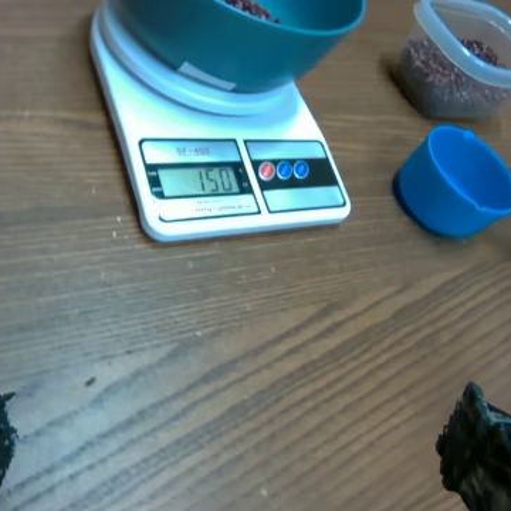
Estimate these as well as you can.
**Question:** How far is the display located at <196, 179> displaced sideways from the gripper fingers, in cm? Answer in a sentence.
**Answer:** To be in line with the display located at <196, 179>, the fingertips should slide 2.4 cm left.

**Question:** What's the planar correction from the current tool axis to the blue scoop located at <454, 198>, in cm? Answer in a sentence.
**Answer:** To center the blue scoop located at <454, 198> on the tool axis, the gripper moves 15.9 cm right and 3.7 cm down.

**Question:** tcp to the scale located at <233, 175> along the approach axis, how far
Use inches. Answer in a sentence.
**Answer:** In the pointing direction, the distance still to close between the jaws and the scale located at <233, 175> is 8.5 in.

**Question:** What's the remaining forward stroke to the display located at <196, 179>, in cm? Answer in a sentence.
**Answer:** The fingertips would come level with the display located at <196, 179> after a forward move of 20.1 cm.

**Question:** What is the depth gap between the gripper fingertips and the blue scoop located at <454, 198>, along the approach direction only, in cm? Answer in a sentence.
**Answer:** The remaining forward travel before the fingers are even with the blue scoop located at <454, 198> is 25.0 cm.

